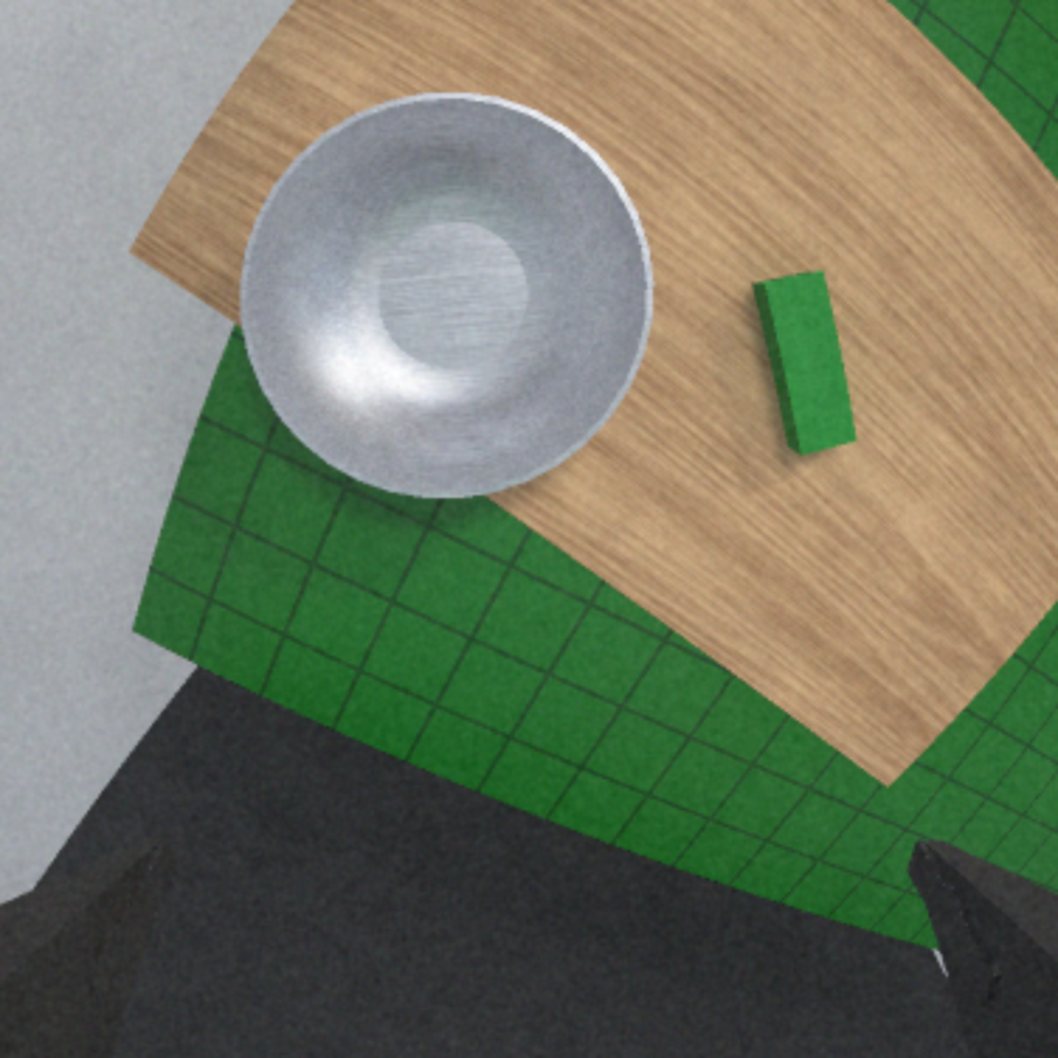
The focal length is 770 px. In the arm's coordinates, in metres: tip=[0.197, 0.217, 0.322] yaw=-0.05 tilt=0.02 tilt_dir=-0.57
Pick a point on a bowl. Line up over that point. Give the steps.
Bowl: at (445, 294)
Going straight down, the gripper lands at: (530, 430)
Gap right in the picture ≈ -0.041 m
Gap up in the picture ≈ 0.065 m
Picture right, in the arm's axes = (cos(yaw), sin(yaw)) = (cos(-0.05), sin(-0.05)) = (0.999, -0.050)
Picture up, in the arm's axes = (-sin(yaw), cos(yaw)) = (0.050, 0.999)
Move = gap right · picture right + gap up · picture up = -0.041 · (0.999, -0.050) + 0.065 · (0.050, 0.999) = (-0.038, 0.067) m
Target = tip + move = (0.197, 0.217) + (-0.038, 0.067) = (0.159, 0.284) m
Distance to move = √((-0.038)² + 0.067²) = 0.077 m
Already lined up (within 0.02 m)? 0.077 ≥ 0.02, so no
